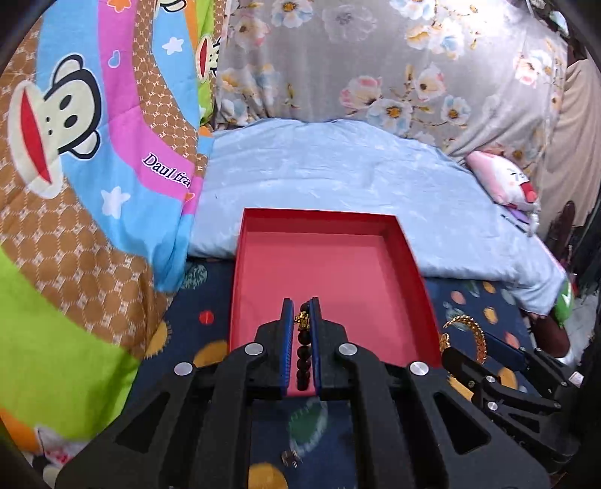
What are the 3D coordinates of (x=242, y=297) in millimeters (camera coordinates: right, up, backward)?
(-75, -69, -286)

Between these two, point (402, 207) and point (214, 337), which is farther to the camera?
point (402, 207)

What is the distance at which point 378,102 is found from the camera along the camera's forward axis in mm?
845

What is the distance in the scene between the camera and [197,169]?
0.46 metres

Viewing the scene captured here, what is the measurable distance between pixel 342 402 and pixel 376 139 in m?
0.96

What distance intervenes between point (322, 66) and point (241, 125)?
451 millimetres

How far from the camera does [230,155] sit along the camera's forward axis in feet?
1.97

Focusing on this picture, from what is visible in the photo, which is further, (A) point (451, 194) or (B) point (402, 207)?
(A) point (451, 194)

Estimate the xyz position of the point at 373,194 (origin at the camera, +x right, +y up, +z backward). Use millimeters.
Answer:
(174, 119, -527)

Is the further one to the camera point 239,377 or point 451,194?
point 451,194

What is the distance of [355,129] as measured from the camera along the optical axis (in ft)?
2.96

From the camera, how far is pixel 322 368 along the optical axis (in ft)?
0.23

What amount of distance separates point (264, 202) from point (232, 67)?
30.36 inches

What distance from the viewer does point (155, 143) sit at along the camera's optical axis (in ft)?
1.24

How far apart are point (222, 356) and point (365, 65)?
105.6cm

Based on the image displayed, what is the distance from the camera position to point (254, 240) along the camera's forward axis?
0.35m

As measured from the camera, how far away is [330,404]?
8.24 inches
